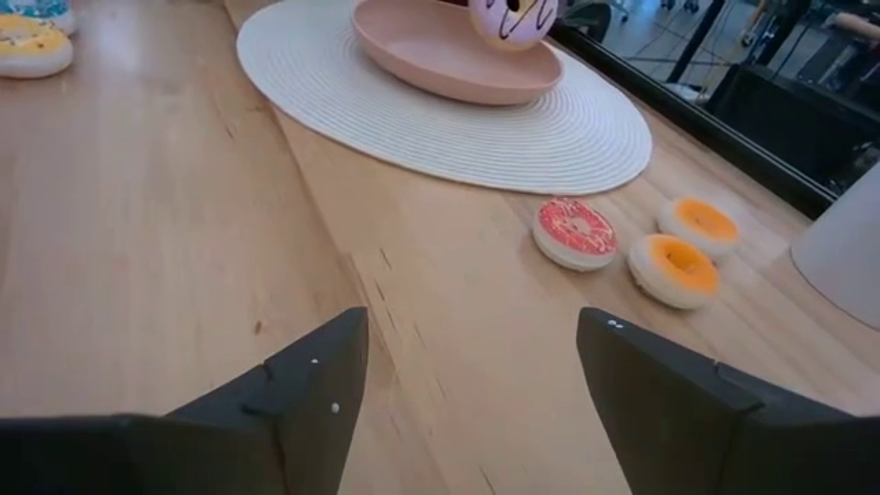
Looking down the gripper's axis, the fingertips are behind the red-frosted donut at (572, 231) by 13.7 centimetres.
The hand-frame displacement from the fingertips to the purple donut at (512, 21) is 5.2 centimetres to the right, 10.5 centimetres up and 32.3 centimetres forward.
